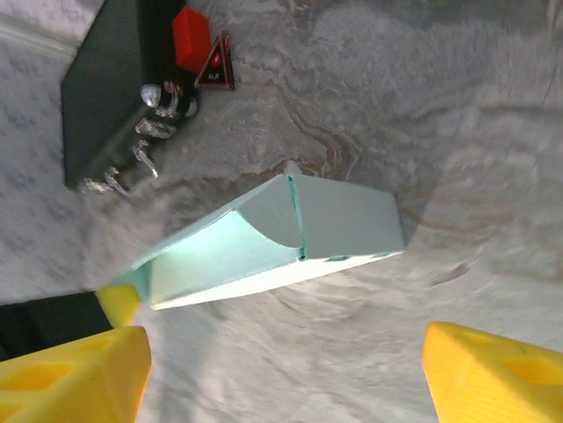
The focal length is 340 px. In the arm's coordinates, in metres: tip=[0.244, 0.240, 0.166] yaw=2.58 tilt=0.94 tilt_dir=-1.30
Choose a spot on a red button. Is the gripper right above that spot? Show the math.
Red button: at (192, 31)
Where the gripper would land: (468, 293)
Offset right in the picture ≈ -0.243 m
Offset up in the picture ≈ 0.269 m
Picture right, in the arm's axes = (cos(yaw), sin(yaw)) = (cos(2.58), sin(2.58)) = (-0.846, 0.533)
Picture up, in the arm's axes = (-sin(yaw), cos(yaw)) = (-0.533, -0.846)
Move = offset right * picture right + offset up * picture up = -0.243 * (-0.846, 0.533) + 0.269 * (-0.533, -0.846) = (0.062, -0.357) m
New position = tip + move = (0.244, 0.240) + (0.062, -0.357) = (0.306, -0.117) m
Distance to move = sqrt(0.062^2 + (-0.357)^2) = 0.362 m
Lined up (within 0.02 m)? 0.362 >= 0.02, so no
